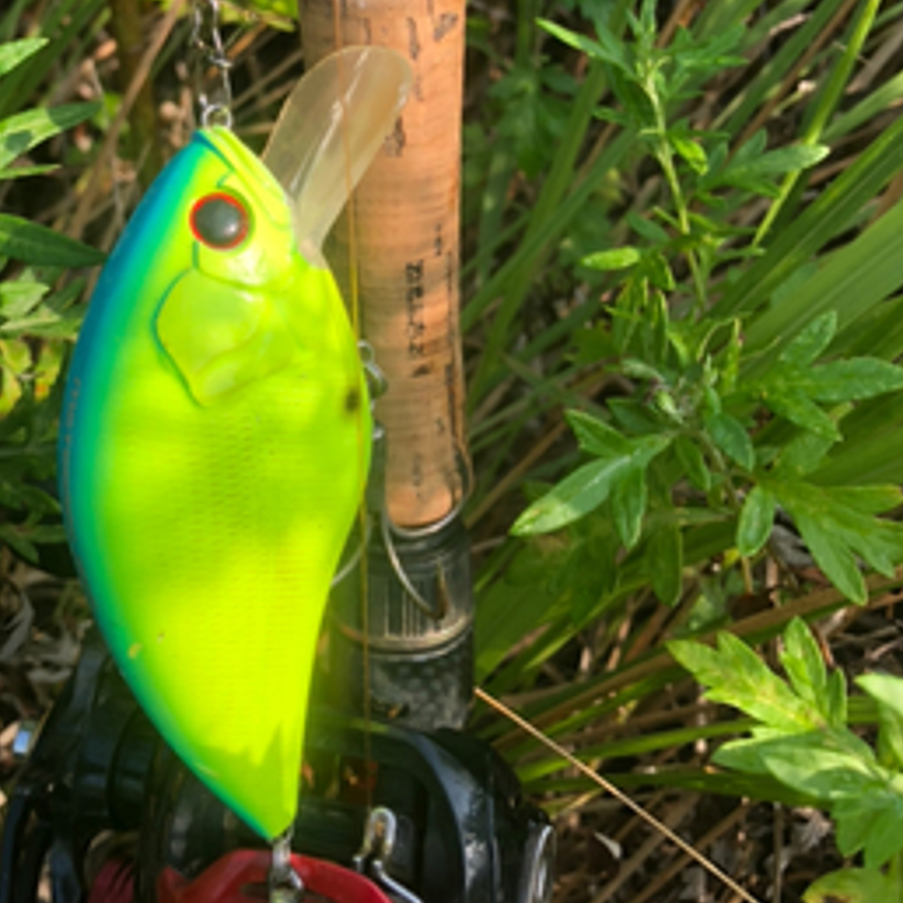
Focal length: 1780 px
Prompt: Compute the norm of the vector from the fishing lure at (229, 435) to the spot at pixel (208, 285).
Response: Straight-line distance, the fishing lure at (229, 435) to the spot at pixel (208, 285): 2.3 cm.

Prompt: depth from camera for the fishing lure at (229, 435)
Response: The camera's distance to the fishing lure at (229, 435) comes out to 25.4 cm.

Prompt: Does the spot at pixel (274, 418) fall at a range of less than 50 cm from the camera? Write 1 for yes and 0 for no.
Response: 1

